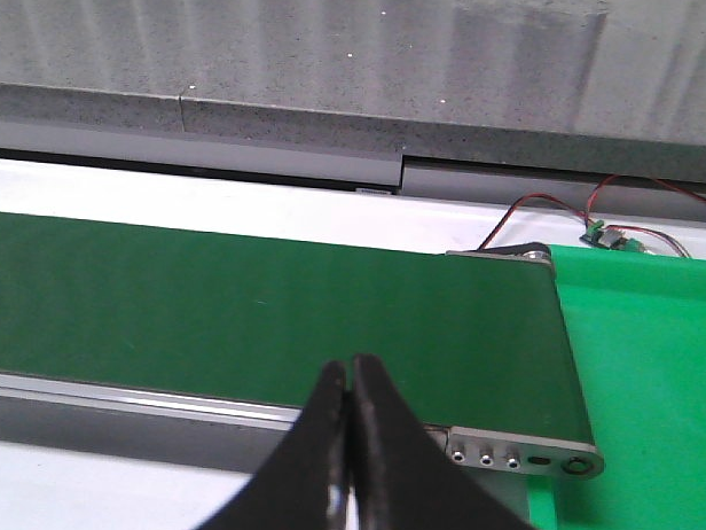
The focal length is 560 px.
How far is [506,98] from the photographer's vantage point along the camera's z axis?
528mm

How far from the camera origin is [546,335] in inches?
13.41

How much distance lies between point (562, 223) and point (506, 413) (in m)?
0.272

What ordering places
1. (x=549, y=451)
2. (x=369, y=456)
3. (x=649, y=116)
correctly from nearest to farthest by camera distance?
(x=369, y=456)
(x=549, y=451)
(x=649, y=116)

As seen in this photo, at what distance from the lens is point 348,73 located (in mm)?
563

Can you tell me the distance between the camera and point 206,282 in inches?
14.45

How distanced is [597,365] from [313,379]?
210mm

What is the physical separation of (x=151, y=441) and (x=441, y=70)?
0.439 m

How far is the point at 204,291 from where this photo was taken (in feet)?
1.184

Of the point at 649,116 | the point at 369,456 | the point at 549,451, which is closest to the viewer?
the point at 369,456

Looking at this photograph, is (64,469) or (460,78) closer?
(64,469)

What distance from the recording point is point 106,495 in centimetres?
32.5

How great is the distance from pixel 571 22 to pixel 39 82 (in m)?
0.609

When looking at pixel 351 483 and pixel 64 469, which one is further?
pixel 64 469

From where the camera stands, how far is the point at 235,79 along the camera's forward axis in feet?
1.785

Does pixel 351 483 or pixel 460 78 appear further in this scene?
pixel 460 78

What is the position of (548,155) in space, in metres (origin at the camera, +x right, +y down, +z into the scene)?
(0.172, -0.097, 0.494)

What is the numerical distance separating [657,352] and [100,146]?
528 millimetres

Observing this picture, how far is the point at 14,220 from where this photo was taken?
0.404m

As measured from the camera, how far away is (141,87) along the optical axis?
1.727 feet

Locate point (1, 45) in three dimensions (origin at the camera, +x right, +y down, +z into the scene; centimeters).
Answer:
(-37.5, -23.5, 59.8)

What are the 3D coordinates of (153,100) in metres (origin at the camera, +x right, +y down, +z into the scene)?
(-0.184, -0.151, 0.516)

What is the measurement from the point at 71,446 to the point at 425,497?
34.1 centimetres
